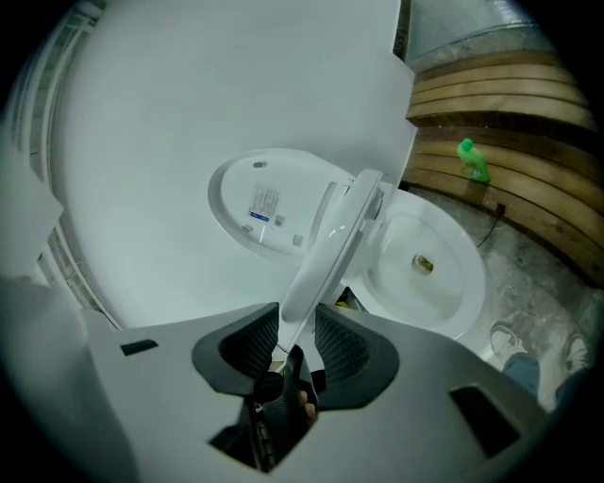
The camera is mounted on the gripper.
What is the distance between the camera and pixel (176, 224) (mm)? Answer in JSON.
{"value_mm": 545}
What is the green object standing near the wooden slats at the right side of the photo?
A plastic bottle
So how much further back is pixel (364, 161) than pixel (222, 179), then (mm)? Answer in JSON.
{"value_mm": 77}
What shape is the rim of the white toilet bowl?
Oval
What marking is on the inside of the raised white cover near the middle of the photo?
A printed label with a blue strip
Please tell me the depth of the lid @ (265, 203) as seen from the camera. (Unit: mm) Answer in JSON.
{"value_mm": 535}
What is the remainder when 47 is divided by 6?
The remainder is 5.
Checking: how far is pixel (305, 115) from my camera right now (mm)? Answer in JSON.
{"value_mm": 454}
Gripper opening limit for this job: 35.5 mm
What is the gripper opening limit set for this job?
The gripper opening limit is 35.5 mm.
